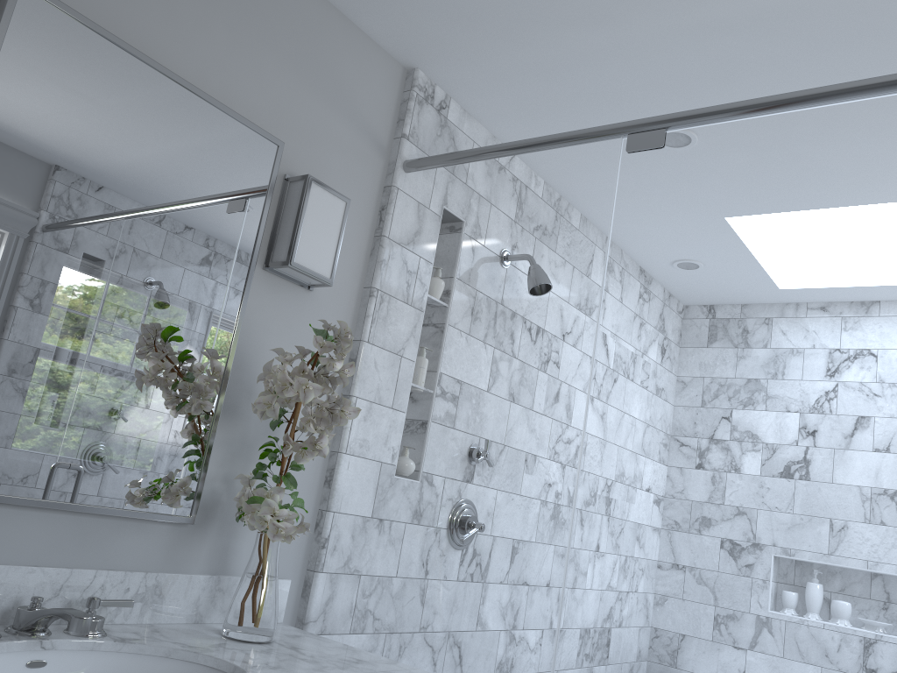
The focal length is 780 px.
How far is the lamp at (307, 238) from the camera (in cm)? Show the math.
Edge pixels: (319, 180), (294, 282)
Real size ≈ 27.8 cm
Apparent size = √((319 − 294)² + (282 − 180)²) = 105 px
Distance from the camera = focal length × real size ÷ apparent size = 780 × 27.8 ÷ 105 = 206.5 cm
